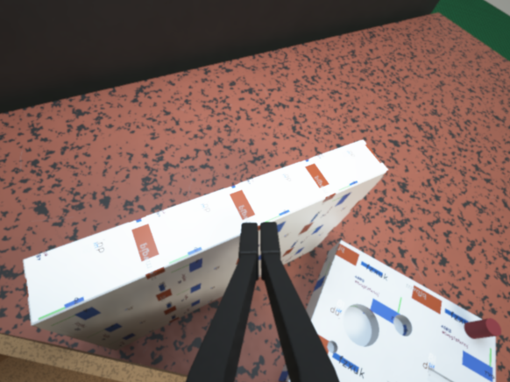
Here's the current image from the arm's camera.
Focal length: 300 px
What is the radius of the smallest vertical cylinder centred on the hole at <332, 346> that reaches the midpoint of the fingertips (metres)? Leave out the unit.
0.104

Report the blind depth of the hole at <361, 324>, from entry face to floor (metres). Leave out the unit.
0.016

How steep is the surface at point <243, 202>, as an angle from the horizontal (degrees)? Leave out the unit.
0

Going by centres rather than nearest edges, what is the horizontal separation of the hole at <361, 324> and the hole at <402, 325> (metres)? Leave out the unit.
0.045

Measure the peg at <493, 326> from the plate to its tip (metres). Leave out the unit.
0.029

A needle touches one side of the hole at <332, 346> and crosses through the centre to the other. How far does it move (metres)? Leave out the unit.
0.010

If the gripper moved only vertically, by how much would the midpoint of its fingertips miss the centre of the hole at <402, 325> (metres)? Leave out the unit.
0.175

